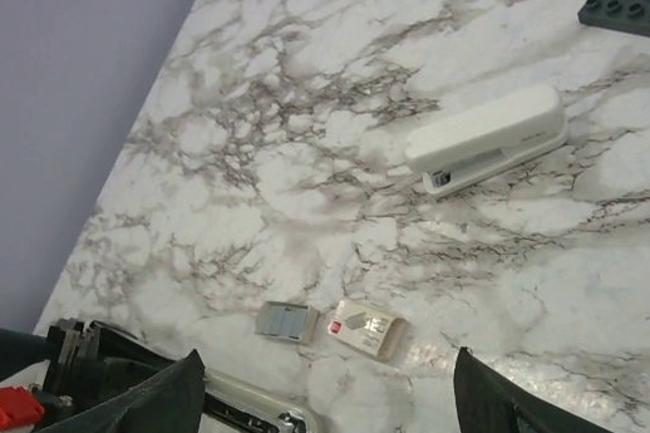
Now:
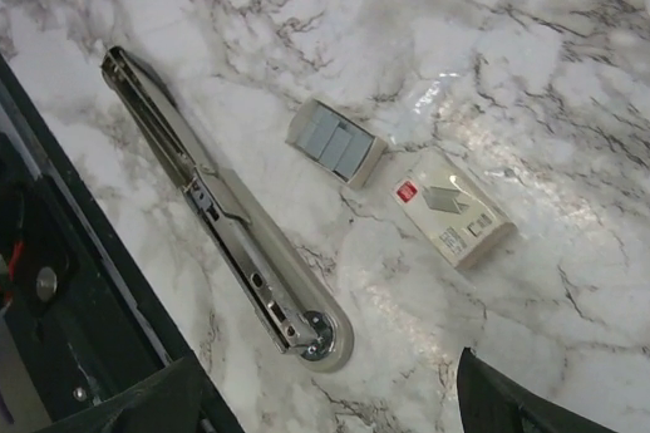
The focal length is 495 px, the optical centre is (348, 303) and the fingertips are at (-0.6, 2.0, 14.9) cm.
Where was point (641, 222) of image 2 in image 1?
[473, 287]
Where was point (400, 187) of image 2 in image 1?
[331, 326]
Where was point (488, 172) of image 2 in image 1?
[382, 300]
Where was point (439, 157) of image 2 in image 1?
[348, 299]
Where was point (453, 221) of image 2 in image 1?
[367, 330]
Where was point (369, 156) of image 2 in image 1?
[308, 319]
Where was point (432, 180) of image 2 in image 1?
[347, 313]
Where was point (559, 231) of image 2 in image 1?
[433, 313]
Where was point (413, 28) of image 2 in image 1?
[316, 245]
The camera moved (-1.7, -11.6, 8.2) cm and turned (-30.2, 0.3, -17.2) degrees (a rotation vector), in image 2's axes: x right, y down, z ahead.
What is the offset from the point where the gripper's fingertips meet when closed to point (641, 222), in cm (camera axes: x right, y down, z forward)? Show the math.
In image 1: (473, 287)
Lens distortion: small
Corrected for the turn = (473, 287) rotated by (30.2, -0.3, 17.2) degrees = (531, 46)
Shift in y = 46 - 222 = -176 px
Pixels from centre = 46 - 303 = -257 px
Depth = (focal length * move down - pixels from centre * move ahead) / shift = (495 * (-11.6) - (-257) * 8.2) / (-176) = (-5742 - (-2107.4)) / (-176) = -3634.6 / (-176) = 20.7 cm
Right of the camera ~ 12.5 cm
Down from the camera ~ -3.4 cm
From the fingertips = (right, down, depth) - fingertips = (12.5, -3.4, 20.7) - (-0.6, 2.0, 14.9) = (13.1, -5.4, 5.8) cm
Would the fingertips close on that exact spot? no
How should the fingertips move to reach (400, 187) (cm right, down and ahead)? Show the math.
In image 1: (331, 326)
Lens distortion: small
Corrected for the turn = (331, 326) rotated by (30.2, -0.3, 17.2) degrees = (362, 42)
Shift in y = 42 - 187 = -145 px
Pixels from centre = 42 - 303 = -261 px
Depth = (focal length * move down - pixels from centre * move ahead) / shift = (495 * (-11.6) - (-261) * 8.2) / (-145) = (-5742 - (-2140.2)) / (-145) = -3601.8 / (-145) = 24.8 cm
Right of the camera = (x - centre x) * depth / focal length = (400 - 348) * 24.8 / 495 = 2.6 cm
Down from the camera = (y - centre y) * depth / focal length = (187 - 303) * 24.8 / 495 = -5.8 cm
From the fingertips = (right, down, depth) - fingertips = (2.6, -5.8, 24.8) - (-0.6, 2.0, 14.9) = (3.2, -7.8, 9.9) cm
Would the fingertips close on that exact spot? no
